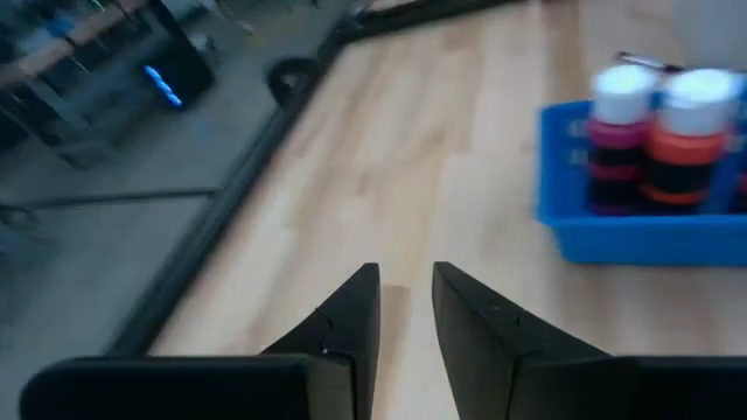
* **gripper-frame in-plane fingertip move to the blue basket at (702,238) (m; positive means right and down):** 0.157, 0.022
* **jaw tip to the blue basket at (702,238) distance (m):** 0.177
